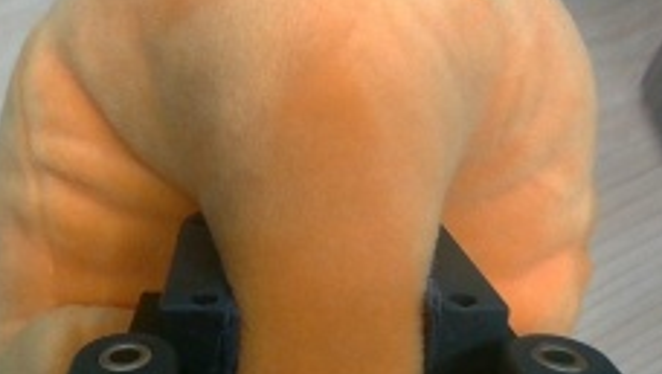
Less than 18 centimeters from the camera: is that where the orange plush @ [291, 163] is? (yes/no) yes
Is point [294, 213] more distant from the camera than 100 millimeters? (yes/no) no
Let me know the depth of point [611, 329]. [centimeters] Close to 25.2 centimeters.
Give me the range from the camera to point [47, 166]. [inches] Looks like 4.3 inches.
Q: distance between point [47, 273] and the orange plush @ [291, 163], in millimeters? Best guess: 61 millimeters.
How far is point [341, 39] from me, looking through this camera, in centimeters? It's 8.5 centimeters away.
